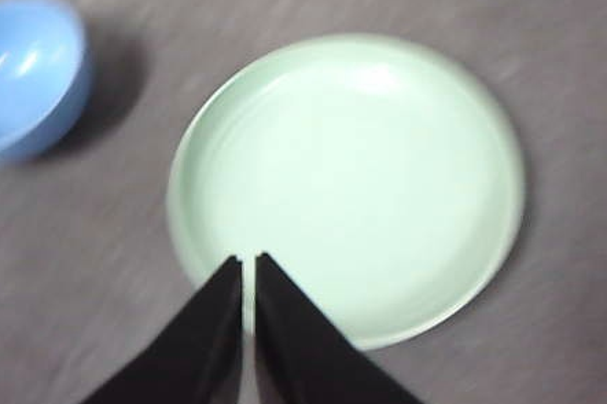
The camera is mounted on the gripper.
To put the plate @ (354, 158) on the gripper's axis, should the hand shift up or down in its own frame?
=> Down.
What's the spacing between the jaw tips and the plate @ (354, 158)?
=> 10.7 inches.
